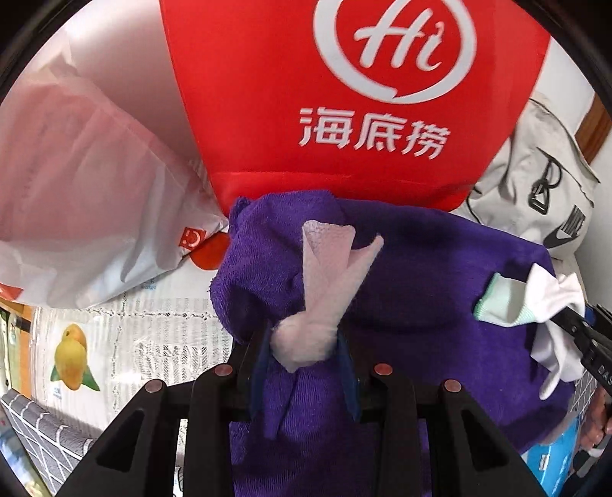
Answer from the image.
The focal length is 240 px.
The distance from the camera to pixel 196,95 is 3.6 inches.
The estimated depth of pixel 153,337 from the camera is 5.8 inches.
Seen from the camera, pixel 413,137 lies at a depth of 4.7 inches.
